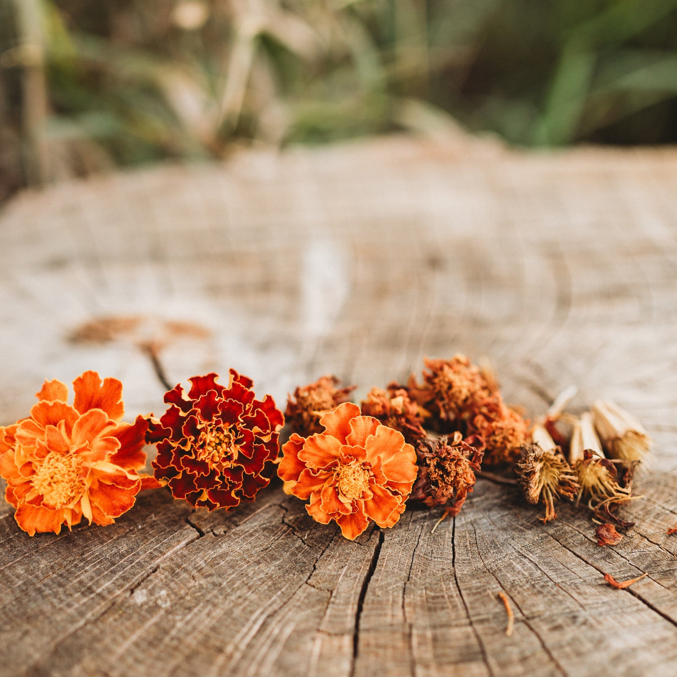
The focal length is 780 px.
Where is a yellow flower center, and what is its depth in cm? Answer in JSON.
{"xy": [60, 479], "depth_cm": 25.6}
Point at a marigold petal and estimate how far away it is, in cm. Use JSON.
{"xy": [131, 444], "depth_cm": 26.7}
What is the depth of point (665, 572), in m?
0.250
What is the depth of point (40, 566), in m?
0.250
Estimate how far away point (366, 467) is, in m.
0.261
